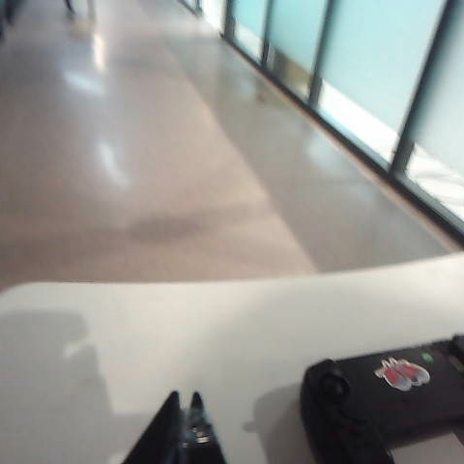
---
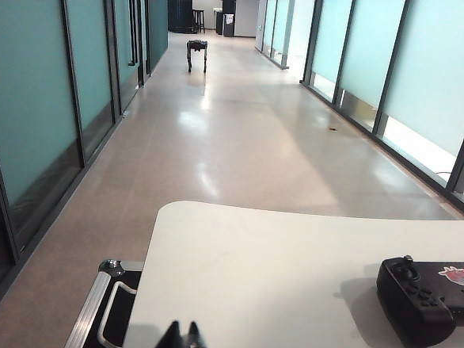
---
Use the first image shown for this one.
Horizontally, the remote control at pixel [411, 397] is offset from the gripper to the right.
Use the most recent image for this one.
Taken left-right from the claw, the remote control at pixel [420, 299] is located twenty-three centimetres to the right.
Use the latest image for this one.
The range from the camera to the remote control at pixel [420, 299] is thirty-nine centimetres.
